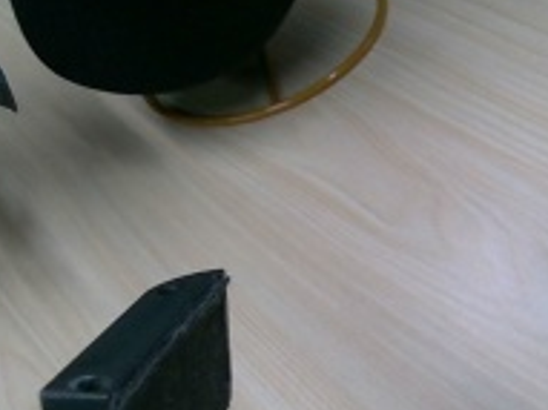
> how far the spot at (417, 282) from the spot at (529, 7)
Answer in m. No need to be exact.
About 0.18 m
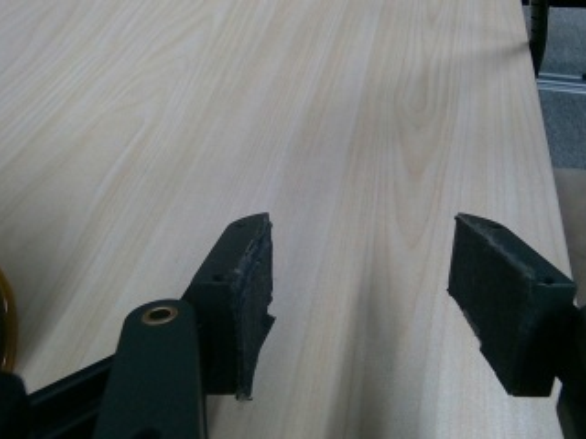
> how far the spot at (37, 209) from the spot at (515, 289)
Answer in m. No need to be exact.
About 0.22 m
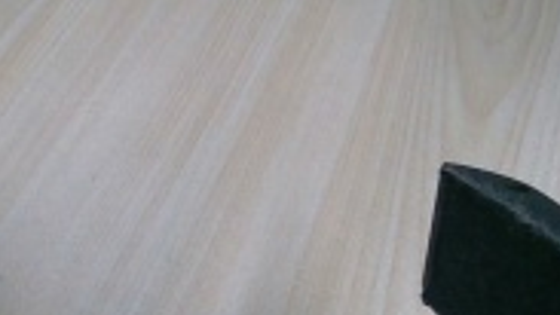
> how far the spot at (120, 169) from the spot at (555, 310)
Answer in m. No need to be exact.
About 0.14 m
